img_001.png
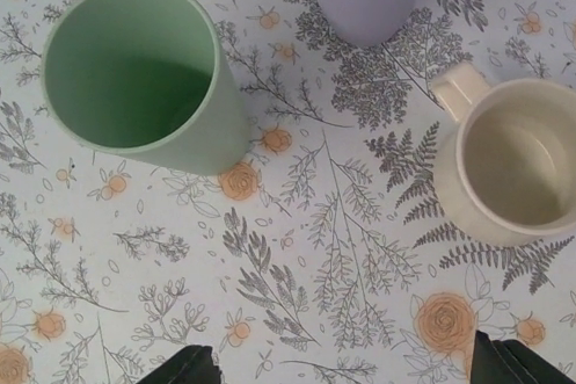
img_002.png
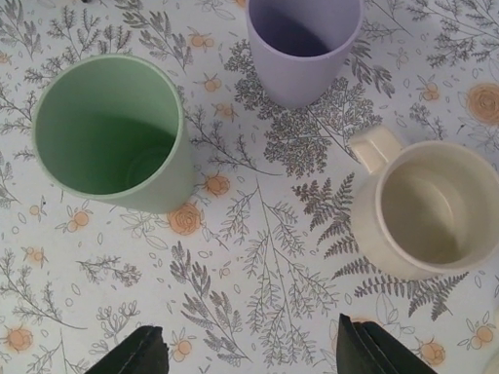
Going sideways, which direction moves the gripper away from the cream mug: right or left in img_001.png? left
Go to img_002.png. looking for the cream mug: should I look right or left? right
